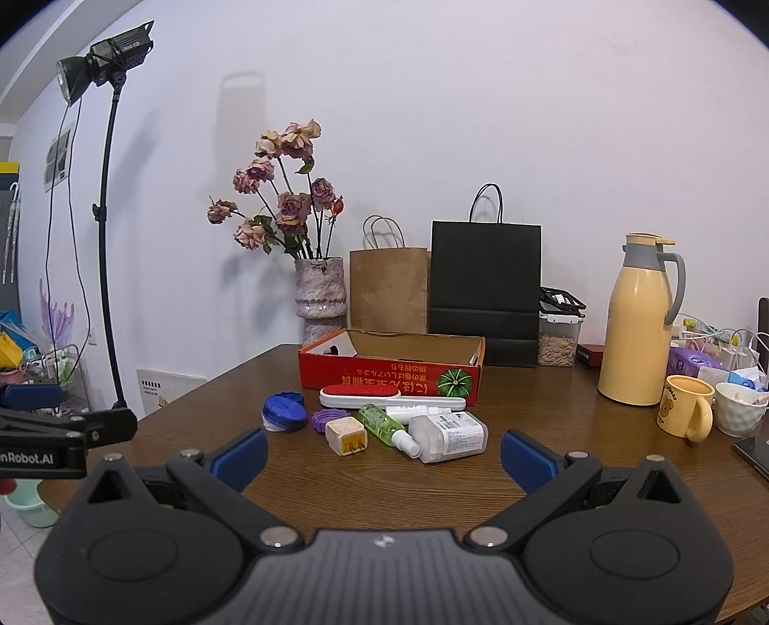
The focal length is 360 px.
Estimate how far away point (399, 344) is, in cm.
83.4
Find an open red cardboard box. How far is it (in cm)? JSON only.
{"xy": [390, 378], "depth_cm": 61.1}
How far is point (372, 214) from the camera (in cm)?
90.5
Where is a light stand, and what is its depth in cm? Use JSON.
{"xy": [104, 217], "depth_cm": 71.3}
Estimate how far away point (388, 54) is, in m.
0.771
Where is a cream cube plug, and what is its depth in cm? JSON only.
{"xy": [346, 435], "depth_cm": 43.1}
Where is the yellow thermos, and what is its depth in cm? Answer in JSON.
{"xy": [637, 322], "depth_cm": 52.0}
